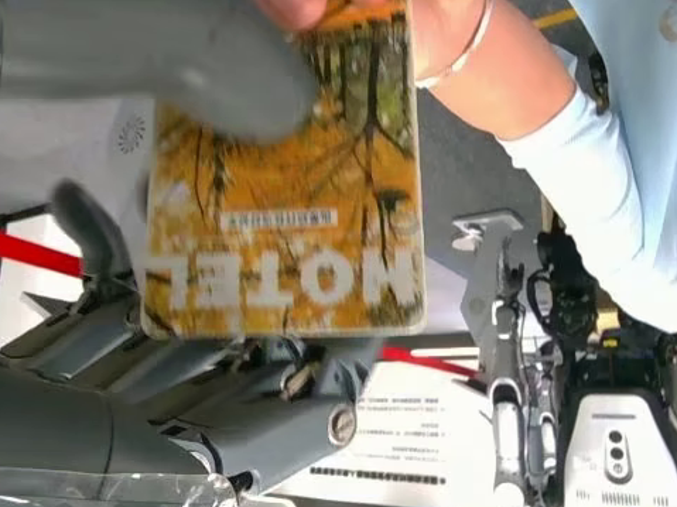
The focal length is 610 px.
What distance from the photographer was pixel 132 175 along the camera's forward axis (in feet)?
4.311

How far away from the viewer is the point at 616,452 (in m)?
1.515

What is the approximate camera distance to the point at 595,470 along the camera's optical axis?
60.07 inches

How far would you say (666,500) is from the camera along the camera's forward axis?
1.435 meters

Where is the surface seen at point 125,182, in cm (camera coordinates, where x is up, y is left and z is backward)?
(15.6, 47.2, -132.1)

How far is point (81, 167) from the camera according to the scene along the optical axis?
2.723 meters

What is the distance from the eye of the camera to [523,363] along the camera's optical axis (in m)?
1.797

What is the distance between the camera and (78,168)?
108.01 inches

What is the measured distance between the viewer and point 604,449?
1.531 meters

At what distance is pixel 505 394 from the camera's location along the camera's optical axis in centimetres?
177.2
